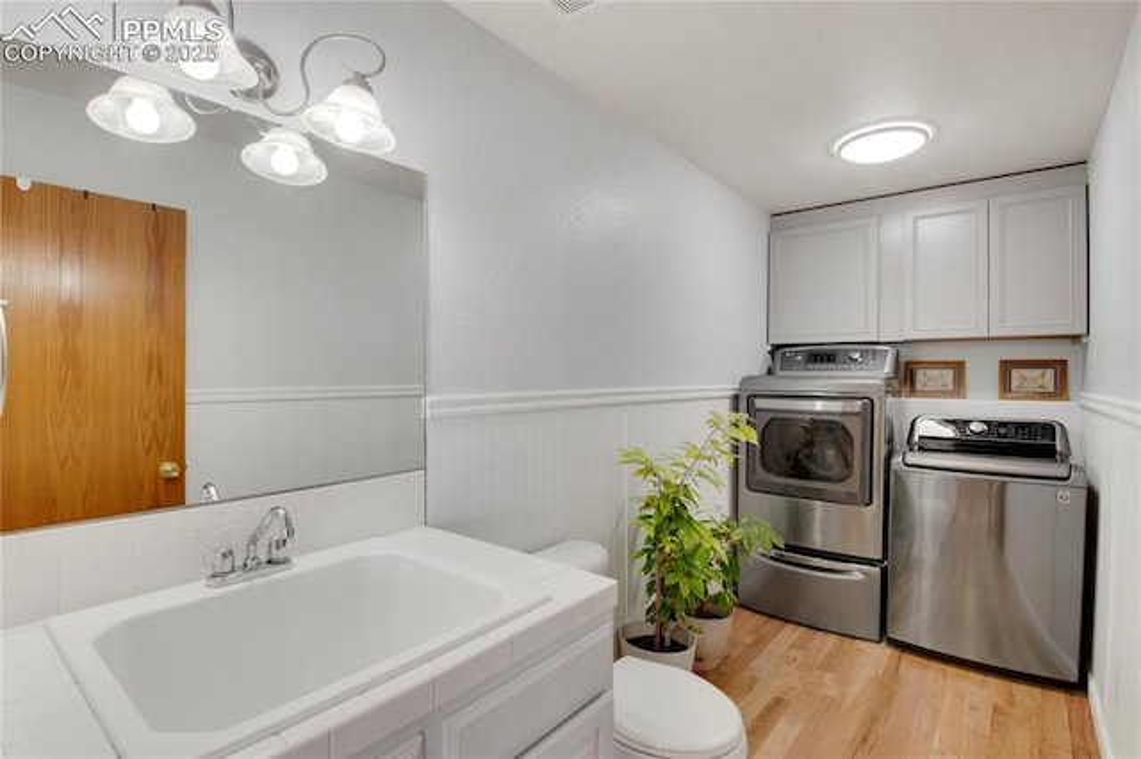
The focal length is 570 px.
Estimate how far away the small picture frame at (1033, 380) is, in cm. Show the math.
Opposite edges: (998, 380), (1068, 380)
Actual size ≈ 36.5 cm
Apparent size = 1068 - 998 = 70 px
Depth = focal length · actual size / apparent size = 570 · 36.5 / 70 = 297.2 cm
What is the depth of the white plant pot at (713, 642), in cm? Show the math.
Opposite edges: (710, 616), (710, 671)
Actual size ≈ 23.5 cm
Apparent size = 671 - 616 = 55 px
Depth = focal length · actual size / apparent size = 570 · 23.5 / 55 = 243.5 cm
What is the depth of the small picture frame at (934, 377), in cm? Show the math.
Opposite edges: (902, 379), (965, 379)
Actual size ≈ 36.0 cm
Apparent size = 965 - 902 = 63 px
Depth = focal length · actual size / apparent size = 570 · 36.0 / 63 = 325.7 cm
